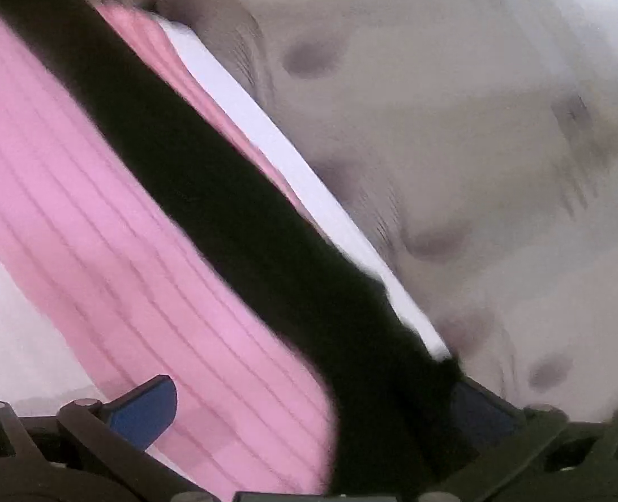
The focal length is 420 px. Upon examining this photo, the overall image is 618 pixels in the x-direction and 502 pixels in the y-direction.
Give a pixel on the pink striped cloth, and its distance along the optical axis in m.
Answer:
(57, 219), 0.165 m

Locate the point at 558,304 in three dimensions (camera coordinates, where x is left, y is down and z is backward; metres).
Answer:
(-0.321, 0.065, -0.477)

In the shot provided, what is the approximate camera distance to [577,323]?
0.476 meters

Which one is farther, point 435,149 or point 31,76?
point 435,149

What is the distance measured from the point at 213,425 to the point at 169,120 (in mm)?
192

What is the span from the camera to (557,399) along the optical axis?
51.8cm

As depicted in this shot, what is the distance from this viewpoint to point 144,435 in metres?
0.108

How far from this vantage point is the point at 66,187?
0.581 feet

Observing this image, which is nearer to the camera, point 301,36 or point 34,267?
point 34,267

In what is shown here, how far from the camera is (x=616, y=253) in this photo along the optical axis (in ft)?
1.415

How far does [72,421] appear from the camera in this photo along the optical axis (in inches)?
3.14

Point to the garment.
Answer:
(187, 174)

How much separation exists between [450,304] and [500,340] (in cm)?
8.9

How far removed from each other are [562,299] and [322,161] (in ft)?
1.159

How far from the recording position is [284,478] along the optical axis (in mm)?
182

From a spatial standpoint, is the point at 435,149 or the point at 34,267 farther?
the point at 435,149

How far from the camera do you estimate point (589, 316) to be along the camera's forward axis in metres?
0.467

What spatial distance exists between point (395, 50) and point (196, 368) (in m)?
0.406

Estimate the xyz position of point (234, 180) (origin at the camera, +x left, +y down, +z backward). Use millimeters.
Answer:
(50, -47, -278)
